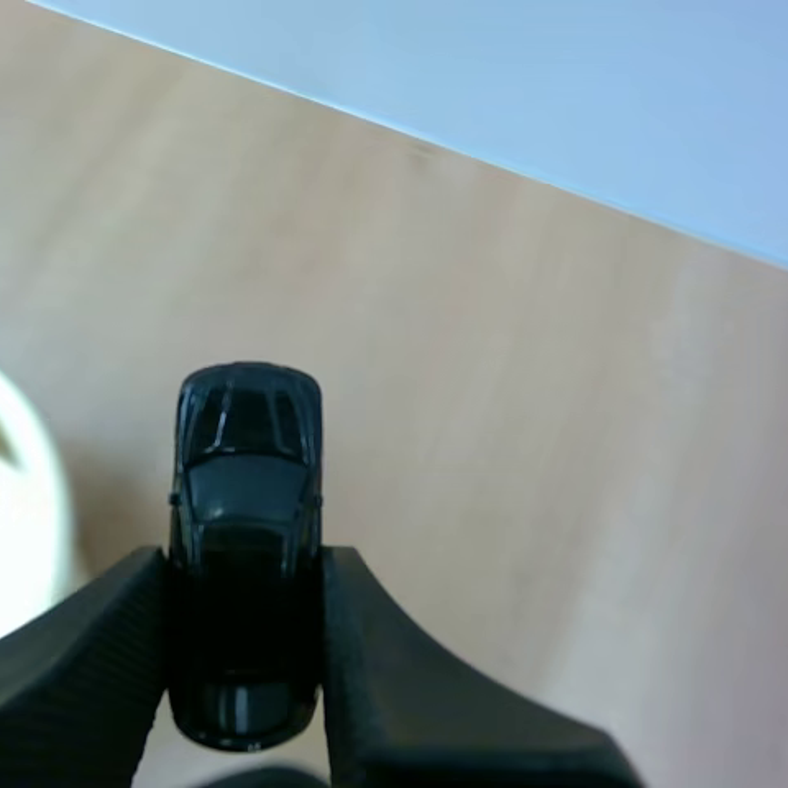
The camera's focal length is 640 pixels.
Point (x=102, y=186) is 0 mm above the tabletop.
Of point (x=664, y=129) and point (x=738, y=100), point (x=664, y=129) is lower.
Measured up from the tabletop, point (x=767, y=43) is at 92 mm.
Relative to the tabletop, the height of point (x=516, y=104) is 38 mm.
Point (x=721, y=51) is 86 mm above the tabletop.
